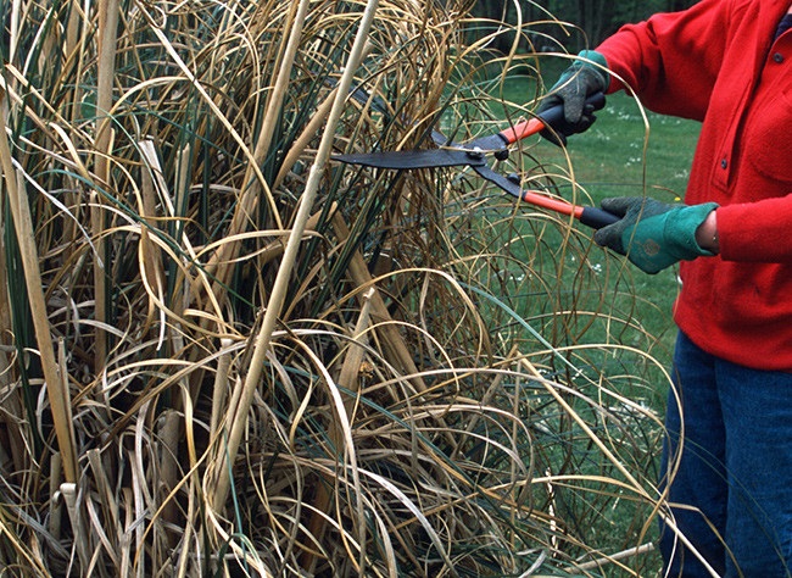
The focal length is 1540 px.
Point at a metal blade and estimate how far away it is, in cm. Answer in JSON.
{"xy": [416, 159], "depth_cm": 242.2}
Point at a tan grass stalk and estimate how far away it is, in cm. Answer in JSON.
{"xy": [380, 313], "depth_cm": 241.4}
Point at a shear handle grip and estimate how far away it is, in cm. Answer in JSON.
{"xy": [546, 120], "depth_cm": 312.8}
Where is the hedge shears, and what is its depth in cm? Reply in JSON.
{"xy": [481, 166], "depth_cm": 273.7}
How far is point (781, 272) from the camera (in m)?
2.945
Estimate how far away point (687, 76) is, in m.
3.310
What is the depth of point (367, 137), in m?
2.603
